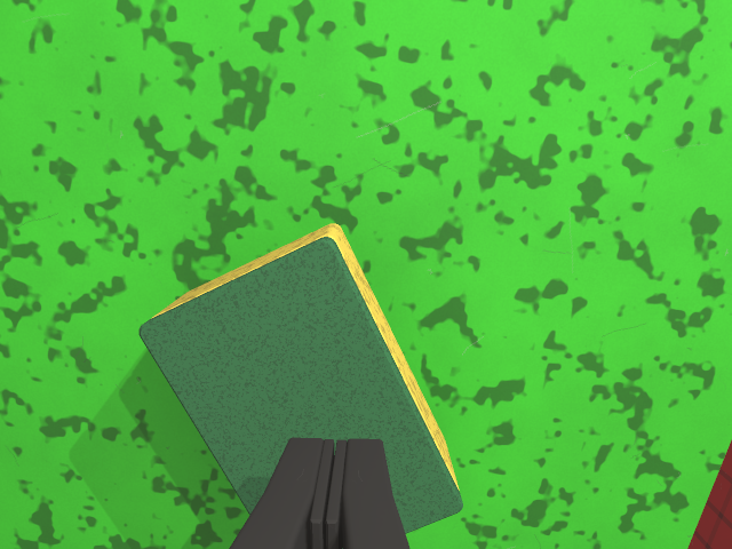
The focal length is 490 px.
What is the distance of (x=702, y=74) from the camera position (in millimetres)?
160

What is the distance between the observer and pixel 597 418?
0.188m

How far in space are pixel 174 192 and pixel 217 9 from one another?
61 millimetres

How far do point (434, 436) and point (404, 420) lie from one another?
0.018 meters

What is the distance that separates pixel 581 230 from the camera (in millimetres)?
172

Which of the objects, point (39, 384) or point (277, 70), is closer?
point (277, 70)

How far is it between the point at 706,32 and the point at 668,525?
0.187 m

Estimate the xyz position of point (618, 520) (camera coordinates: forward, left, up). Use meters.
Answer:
(0.199, -0.103, -0.101)

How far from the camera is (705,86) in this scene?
0.161 metres

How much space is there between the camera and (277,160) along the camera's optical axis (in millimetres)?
166

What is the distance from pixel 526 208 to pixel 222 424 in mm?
123

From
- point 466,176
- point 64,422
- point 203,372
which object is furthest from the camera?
point 64,422

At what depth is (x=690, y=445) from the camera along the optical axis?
7.51 inches

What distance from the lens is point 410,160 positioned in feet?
0.546

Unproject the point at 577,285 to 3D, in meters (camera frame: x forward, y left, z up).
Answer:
(0.176, -0.077, -0.004)

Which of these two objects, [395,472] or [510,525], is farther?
[510,525]

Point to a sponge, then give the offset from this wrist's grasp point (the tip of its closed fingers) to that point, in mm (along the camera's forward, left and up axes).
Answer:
(301, 373), offset (22, 12, 18)

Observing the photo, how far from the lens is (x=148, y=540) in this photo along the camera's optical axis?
201 mm
